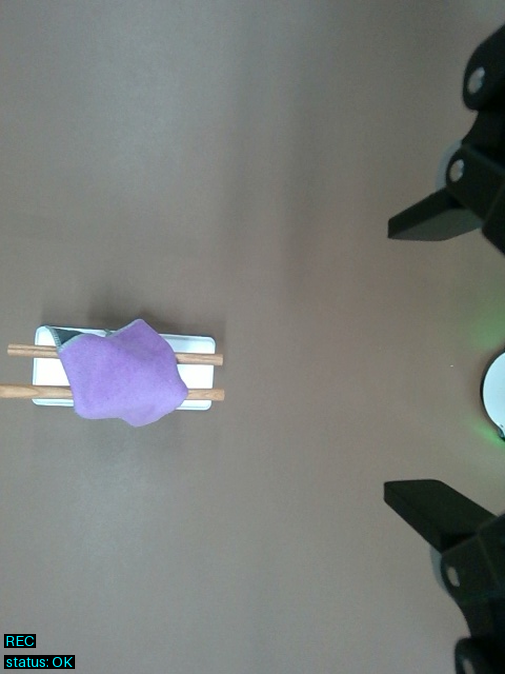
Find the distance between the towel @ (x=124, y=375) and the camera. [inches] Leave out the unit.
17.4
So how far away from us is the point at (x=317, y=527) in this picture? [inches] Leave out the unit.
25.2
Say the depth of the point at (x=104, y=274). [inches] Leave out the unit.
22.4
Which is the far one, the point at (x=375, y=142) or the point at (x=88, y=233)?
point at (x=375, y=142)
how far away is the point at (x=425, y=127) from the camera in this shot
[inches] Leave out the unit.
26.3
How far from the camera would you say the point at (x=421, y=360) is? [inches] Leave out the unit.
26.4
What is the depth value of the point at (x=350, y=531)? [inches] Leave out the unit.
25.6
